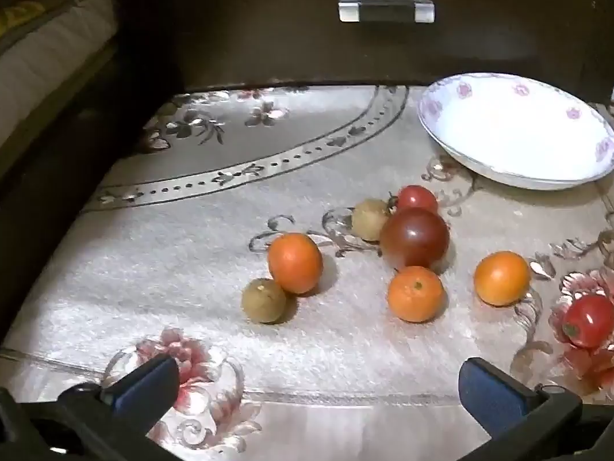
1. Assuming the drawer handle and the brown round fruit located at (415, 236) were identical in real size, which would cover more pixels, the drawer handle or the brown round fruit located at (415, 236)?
The brown round fruit.
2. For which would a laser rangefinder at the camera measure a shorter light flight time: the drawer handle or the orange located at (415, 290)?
The orange.
